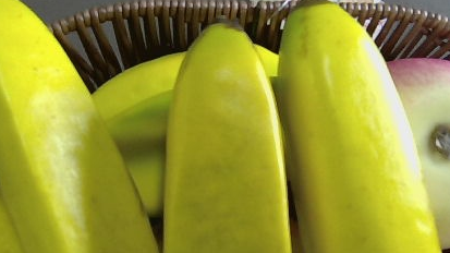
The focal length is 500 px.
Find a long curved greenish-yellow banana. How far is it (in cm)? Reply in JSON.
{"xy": [372, 247], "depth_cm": 14.9}
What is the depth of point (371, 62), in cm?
16.1
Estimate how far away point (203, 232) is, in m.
0.143
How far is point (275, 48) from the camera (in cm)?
22.9
